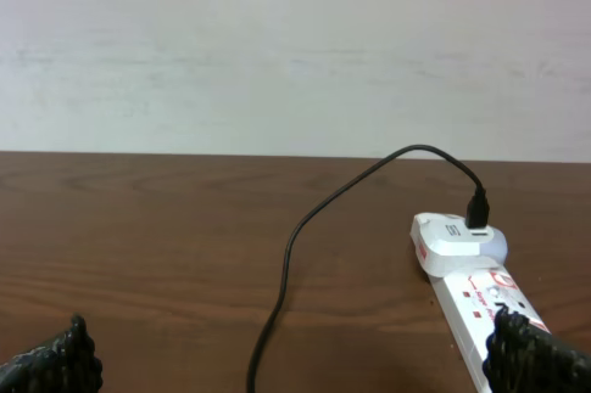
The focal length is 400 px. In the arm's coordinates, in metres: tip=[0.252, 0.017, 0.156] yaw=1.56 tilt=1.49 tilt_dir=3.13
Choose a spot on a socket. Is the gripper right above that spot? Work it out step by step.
Socket: at (472, 280)
Going straight down, the gripper lands: below the picture
Gap right in the picture ≈ 0.147 m
Gap up in the picture ≈ 0.187 m
Picture right, in the arm's axes = (cos(yaw), sin(yaw)) = (cos(1.56), sin(1.56)) = (0.011, 1.000)
Picture up, in the arm's axes = (-sin(yaw), cos(yaw)) = (-1.000, 0.011)
Move = gap right × picture right + gap up × picture up = 0.147 × (0.011, 1.000) + 0.187 × (-1.000, 0.011) = (-0.185, 0.149) m
Target = tip + move = (0.252, 0.017) + (-0.185, 0.149) = (0.067, 0.166) m
Length of the move = √((-0.185)² + 0.149²) = 0.238 m
Lined up (within 0.02 m)? 0.238 ≥ 0.02, so no
